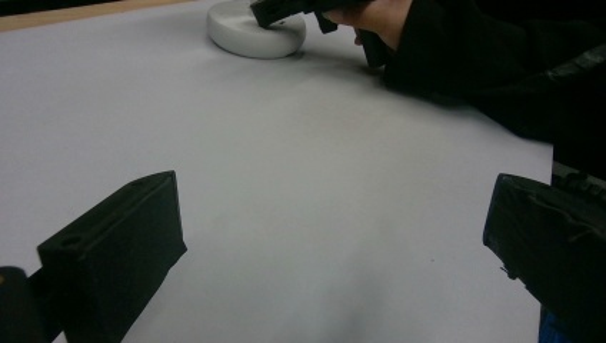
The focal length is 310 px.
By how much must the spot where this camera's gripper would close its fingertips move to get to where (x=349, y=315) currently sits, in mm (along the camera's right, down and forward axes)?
(14, 65, 44)

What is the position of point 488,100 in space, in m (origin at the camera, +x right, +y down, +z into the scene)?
(0.189, -0.073, 0.316)

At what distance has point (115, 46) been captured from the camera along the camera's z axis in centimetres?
32.6

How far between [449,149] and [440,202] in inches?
2.89

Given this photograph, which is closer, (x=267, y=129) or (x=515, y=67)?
(x=267, y=129)

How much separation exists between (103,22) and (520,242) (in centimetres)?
45.1

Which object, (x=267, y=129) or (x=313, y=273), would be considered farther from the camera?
(x=267, y=129)

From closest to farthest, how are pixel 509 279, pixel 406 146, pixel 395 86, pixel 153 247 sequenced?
pixel 153 247
pixel 509 279
pixel 406 146
pixel 395 86

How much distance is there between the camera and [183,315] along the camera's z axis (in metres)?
0.145

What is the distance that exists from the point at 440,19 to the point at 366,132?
5.03 inches

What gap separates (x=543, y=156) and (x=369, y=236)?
221mm

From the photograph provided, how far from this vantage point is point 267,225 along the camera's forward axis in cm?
19.0

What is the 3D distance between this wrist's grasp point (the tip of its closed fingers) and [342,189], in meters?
0.110

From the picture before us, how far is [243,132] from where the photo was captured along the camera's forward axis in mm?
253

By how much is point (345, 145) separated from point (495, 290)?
14.4cm

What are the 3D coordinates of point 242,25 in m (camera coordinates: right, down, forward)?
(-0.067, -0.162, 0.341)

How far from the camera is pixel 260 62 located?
1.144 ft

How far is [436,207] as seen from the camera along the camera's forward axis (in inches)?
8.76

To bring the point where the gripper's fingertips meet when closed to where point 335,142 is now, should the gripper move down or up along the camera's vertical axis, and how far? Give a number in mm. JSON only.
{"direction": "up", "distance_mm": 32}

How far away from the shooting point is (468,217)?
220mm

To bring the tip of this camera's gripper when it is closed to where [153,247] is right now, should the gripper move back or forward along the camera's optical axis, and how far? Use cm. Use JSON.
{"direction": "back", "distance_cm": 3.8}

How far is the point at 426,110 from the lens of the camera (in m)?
0.324

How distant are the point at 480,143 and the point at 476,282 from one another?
0.524 ft

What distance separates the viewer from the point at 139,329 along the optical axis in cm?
13.8

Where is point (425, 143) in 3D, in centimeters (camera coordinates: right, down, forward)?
(11.0, -2.5, 27.9)

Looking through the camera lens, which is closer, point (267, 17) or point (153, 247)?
point (153, 247)

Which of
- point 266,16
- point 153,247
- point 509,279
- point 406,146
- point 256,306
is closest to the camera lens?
point 153,247
